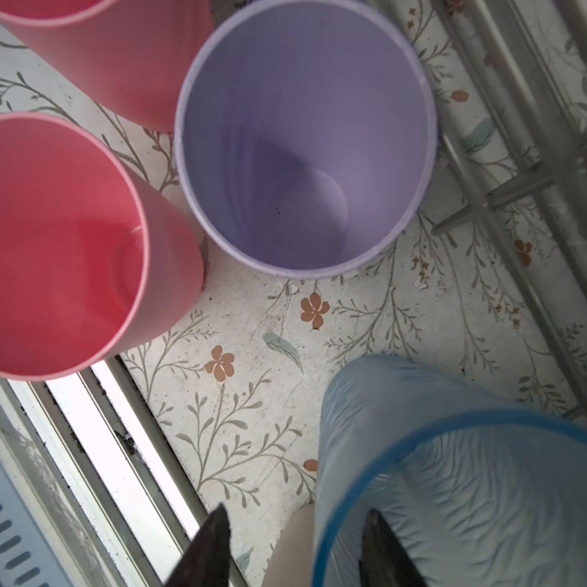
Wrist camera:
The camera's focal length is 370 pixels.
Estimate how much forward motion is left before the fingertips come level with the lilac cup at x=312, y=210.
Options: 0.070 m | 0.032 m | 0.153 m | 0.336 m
0.153 m

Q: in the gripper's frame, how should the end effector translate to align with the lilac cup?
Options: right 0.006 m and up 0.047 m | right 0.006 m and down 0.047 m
right 0.006 m and up 0.047 m

